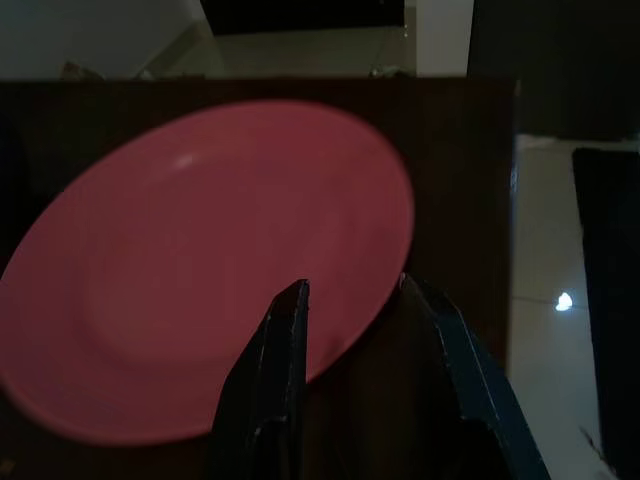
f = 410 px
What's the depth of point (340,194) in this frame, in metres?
0.195 m
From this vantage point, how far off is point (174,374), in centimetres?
15.7 cm
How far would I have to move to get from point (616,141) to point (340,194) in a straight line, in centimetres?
123.4 cm
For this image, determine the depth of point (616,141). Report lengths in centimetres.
110.9 cm
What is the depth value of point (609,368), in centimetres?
75.6 cm
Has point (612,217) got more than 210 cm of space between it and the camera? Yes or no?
No
